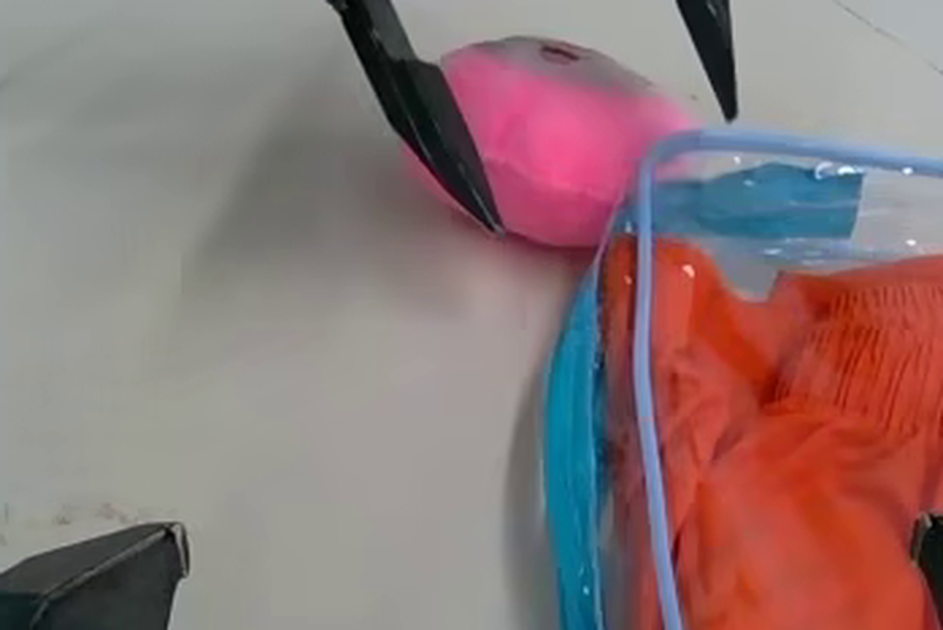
Question: To pick up the pink plush at (560, 120), how wide is it across? In cm, please.
Answer: Approx. 6.5 centimetres.

Question: How much distance separates the camera from the cloth at (836, 406)? In cm, please.
Answer: Approx. 25.5 centimetres.

Question: How far is the cloth at (836, 406) from the pink plush at (560, 120)? In cm, please.
Answer: Approx. 11.1 centimetres.

